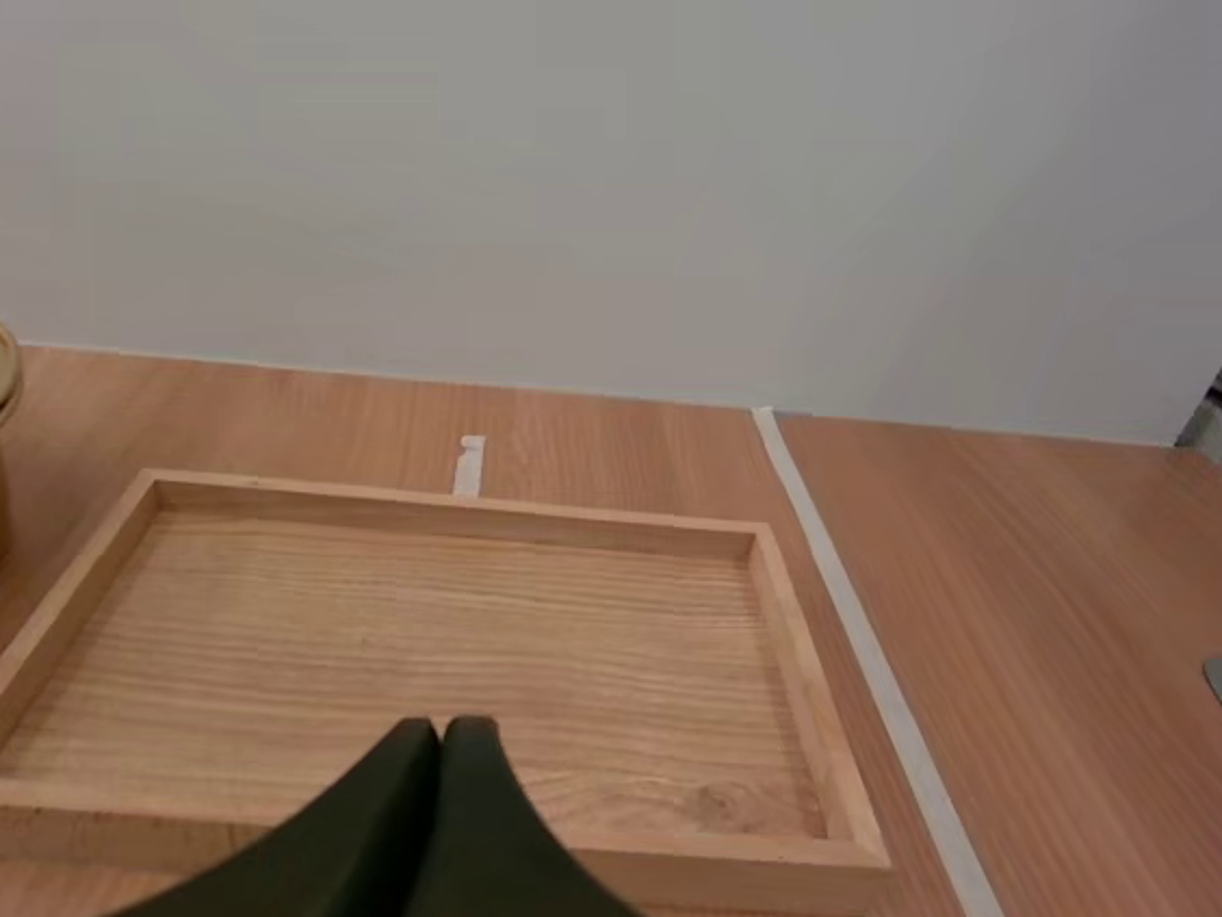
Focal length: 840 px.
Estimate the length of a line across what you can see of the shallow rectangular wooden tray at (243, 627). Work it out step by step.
True span ≈ 26.1 cm
Edges: (0, 657), (836, 719)
Span in pixels = √((836 - 0)² + (719 - 657)²) = 838 px
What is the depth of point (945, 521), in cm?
41.4
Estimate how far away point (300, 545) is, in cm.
33.6
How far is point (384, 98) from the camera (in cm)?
39.3
